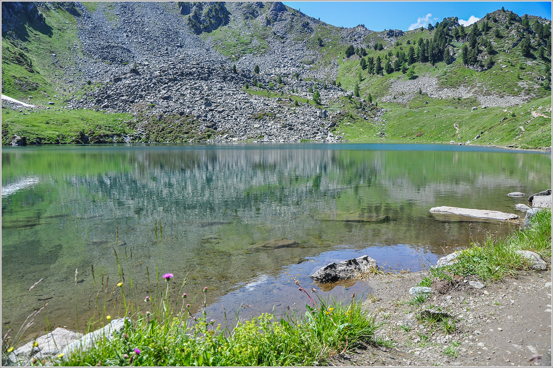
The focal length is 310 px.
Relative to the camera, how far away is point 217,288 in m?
9.75

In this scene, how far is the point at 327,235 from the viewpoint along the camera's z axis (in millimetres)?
15344

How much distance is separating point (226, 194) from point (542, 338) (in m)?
22.0

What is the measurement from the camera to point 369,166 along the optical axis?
45.1 metres

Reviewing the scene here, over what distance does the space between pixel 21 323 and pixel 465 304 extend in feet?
35.9

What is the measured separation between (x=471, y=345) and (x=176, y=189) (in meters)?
25.2

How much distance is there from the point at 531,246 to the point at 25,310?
1419cm

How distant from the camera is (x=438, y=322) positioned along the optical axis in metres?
6.77

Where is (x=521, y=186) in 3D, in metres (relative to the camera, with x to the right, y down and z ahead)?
(21.67, 0.26, 27.36)

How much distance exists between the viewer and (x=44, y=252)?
12.8m

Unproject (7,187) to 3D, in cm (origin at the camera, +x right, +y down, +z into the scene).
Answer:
(-2392, 33, 2747)

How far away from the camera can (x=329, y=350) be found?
5.55 metres

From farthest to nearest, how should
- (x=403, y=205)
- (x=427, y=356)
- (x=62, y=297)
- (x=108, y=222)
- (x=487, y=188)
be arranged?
1. (x=487, y=188)
2. (x=403, y=205)
3. (x=108, y=222)
4. (x=62, y=297)
5. (x=427, y=356)

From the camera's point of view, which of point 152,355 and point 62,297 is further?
point 62,297

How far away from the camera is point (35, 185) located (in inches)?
1129

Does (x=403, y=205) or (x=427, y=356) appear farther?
(x=403, y=205)

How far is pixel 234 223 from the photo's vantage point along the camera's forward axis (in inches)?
685

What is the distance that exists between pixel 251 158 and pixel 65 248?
146 feet

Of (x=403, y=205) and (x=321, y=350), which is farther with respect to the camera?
(x=403, y=205)

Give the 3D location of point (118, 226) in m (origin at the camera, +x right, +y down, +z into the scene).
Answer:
(-8.49, 2.27, 16.64)

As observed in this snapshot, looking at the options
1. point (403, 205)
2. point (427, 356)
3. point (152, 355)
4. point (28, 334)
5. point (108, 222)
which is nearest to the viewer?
point (152, 355)

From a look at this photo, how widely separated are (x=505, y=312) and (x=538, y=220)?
579 cm

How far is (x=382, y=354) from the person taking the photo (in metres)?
5.82
